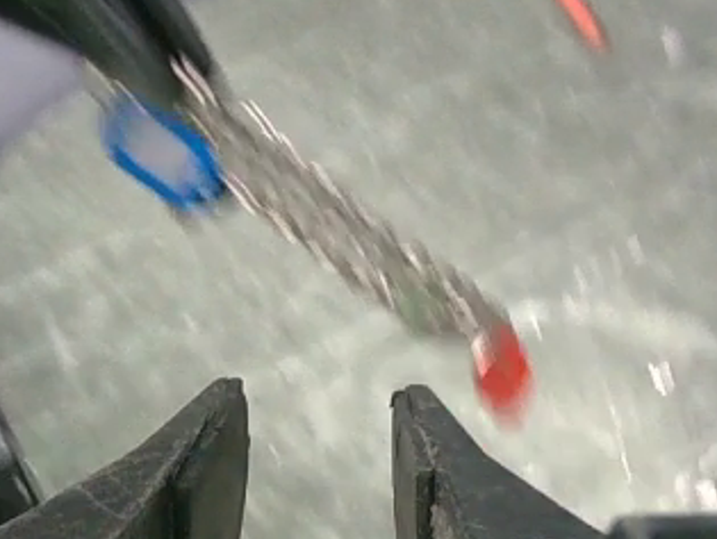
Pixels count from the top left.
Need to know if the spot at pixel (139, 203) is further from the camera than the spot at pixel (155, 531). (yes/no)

yes

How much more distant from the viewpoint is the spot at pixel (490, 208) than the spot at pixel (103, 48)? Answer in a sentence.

Behind the spot at pixel (103, 48), at a greater camera distance, sits the spot at pixel (490, 208), by 289 mm.

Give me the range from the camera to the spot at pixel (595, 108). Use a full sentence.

The distance between the camera and the spot at pixel (595, 108) comes out to 503 mm.

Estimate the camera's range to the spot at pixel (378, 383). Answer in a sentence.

Measured from the camera, the spot at pixel (378, 383) is 460 mm away.

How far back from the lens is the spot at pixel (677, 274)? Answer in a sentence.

The image puts the spot at pixel (677, 274) at a depth of 434 mm.

